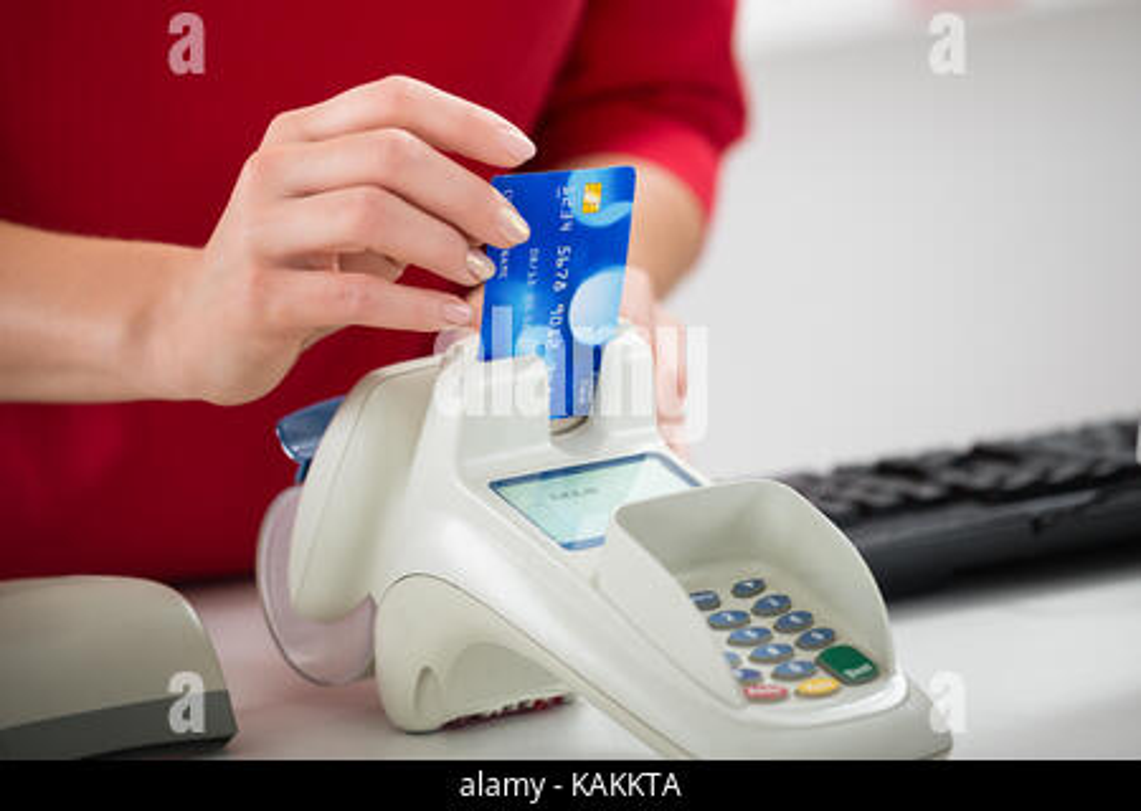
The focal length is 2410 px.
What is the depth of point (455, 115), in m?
0.763
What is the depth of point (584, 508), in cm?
77.6
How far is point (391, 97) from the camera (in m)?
0.762
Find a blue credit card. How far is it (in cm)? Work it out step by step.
Pixel: (561, 277)
Edges: (551, 416), (576, 171)
Size in the image = sqrt((576 - 551)^2 + (416 - 171)^2) = 246 px
Physical size: about 7.9 cm
Depth = focal length * physical size / size in the image = 2410 * 7.9 / 246 = 77.4 cm
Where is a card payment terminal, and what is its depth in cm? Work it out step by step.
Pixel: (579, 574)
Edges: (285, 492), (949, 741)
Size in the image = sqrt((949 - 285)^2 + (741 - 492)^2) = 709 px
Physical size: about 22.6 cm
Depth = focal length * physical size / size in the image = 2410 * 22.6 / 709 = 76.8 cm
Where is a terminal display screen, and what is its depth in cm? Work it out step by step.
Pixel: (589, 495)
Edges: (518, 510), (688, 475)
Size in the image = sqrt((688 - 518)^2 + (510 - 475)^2) = 174 px
Physical size: about 5.7 cm
Depth = focal length * physical size / size in the image = 2410 * 5.7 / 174 = 78.9 cm
